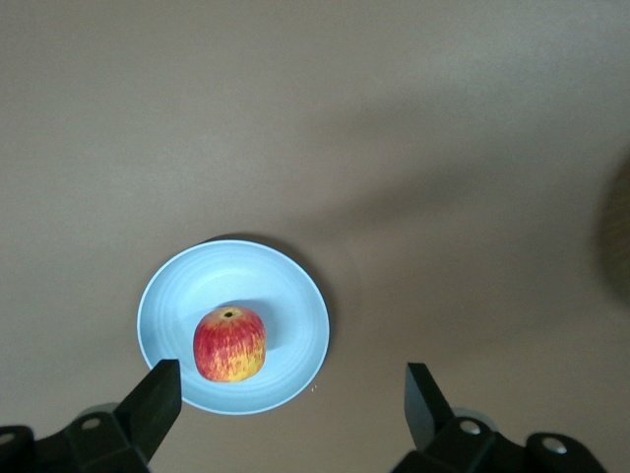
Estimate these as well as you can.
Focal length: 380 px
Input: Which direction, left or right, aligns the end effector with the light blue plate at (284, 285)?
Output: left
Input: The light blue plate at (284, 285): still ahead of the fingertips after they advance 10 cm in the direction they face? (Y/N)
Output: Y
